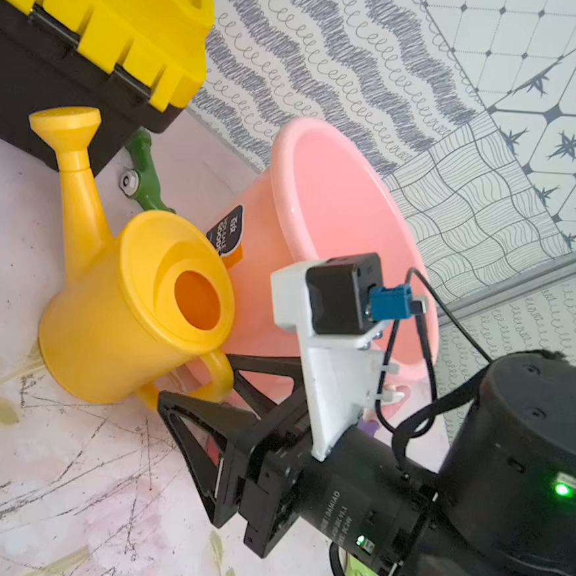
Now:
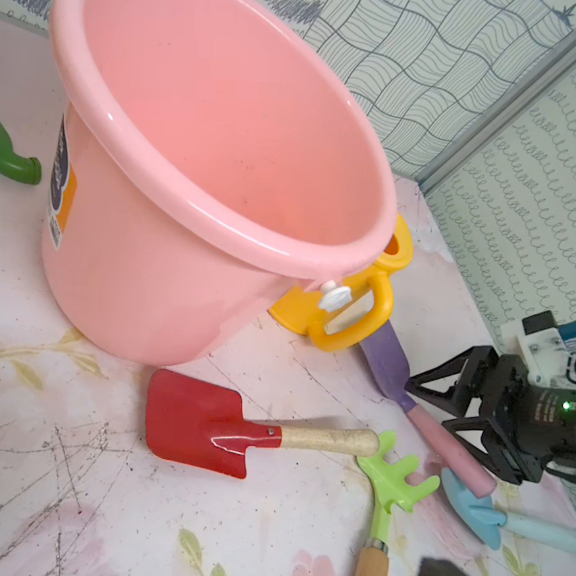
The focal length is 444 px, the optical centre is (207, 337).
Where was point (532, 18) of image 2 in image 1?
[545, 232]
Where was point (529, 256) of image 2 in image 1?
hidden
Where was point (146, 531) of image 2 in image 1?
[190, 522]
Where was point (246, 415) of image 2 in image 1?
hidden
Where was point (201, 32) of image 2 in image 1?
[332, 177]
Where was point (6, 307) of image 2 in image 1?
hidden
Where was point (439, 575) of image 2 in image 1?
on the gripper
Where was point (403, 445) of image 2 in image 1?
hidden
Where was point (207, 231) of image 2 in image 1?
hidden
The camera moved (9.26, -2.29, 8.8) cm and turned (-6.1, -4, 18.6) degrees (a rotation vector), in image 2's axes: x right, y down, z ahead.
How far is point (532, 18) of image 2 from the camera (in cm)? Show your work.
Match in image 1: (545, 232)
Lens distortion: small, but non-square pixels can throw off triangulation
Estimated depth: about 61.0 cm
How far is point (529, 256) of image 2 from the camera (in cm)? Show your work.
Match in image 1: hidden, so can't triangulate
Estimated depth: about 69.8 cm
